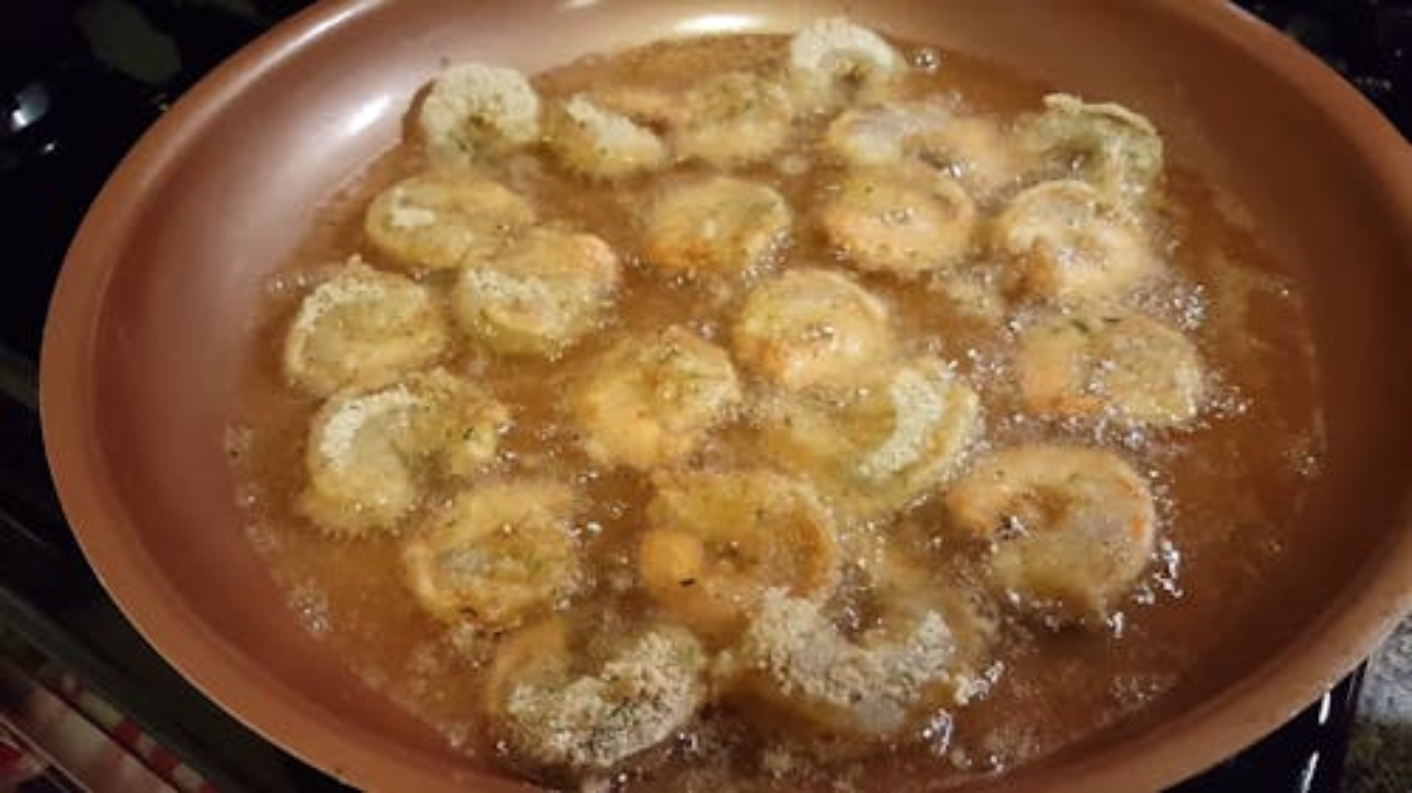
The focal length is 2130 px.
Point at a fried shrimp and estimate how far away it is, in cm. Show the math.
Location: (845, 670)
Edges: (721, 656), (964, 681)
Size in pixels = sqrt((964 - 721)^2 + (681 - 656)^2) = 244 px
Actual size: about 5.2 cm
Depth = focal length * actual size / size in pixels = 2130 * 5.2 / 244 = 45.4 cm
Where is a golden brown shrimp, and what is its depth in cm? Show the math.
Location: (591, 695)
Edges: (487, 709), (704, 678)
Size in pixels = sqrt((704 - 487)^2 + (709 - 678)^2) = 219 px
Actual size: about 4.7 cm
Depth = focal length * actual size / size in pixels = 2130 * 4.7 / 219 = 45.7 cm
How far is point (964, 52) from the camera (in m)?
0.634
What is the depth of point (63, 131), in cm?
64.4
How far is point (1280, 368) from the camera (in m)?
0.534
